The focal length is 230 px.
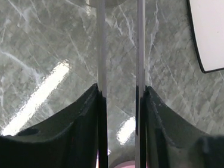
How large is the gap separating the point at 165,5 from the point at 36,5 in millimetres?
188

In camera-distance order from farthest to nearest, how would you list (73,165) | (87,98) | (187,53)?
(187,53), (87,98), (73,165)

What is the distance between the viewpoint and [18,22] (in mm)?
329

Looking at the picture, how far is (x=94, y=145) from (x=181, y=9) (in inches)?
11.37

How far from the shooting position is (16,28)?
0.329 metres

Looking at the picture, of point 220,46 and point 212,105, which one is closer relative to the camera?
point 220,46

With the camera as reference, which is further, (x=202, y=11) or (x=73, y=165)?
(x=202, y=11)

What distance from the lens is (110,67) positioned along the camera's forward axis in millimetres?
348

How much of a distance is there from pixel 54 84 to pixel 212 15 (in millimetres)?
257

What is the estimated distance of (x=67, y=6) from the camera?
1.086 ft

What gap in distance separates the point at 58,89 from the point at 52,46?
0.061 meters

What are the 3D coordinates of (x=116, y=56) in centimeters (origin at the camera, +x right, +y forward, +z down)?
(0.8, 34.7, -4.1)

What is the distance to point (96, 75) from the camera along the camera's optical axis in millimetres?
347

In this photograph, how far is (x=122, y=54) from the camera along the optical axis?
347 millimetres

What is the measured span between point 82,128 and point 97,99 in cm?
3.5

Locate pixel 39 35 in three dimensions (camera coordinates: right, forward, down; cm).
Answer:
(-10.2, 33.3, -6.9)

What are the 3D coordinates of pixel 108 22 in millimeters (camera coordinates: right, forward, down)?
(-6, 338, -91)

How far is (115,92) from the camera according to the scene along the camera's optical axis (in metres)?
0.354

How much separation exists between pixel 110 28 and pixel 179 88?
14.3cm

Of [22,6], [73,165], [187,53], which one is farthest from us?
[187,53]

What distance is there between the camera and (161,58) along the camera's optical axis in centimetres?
35.3

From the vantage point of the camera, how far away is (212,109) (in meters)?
0.371

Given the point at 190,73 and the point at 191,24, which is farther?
the point at 190,73
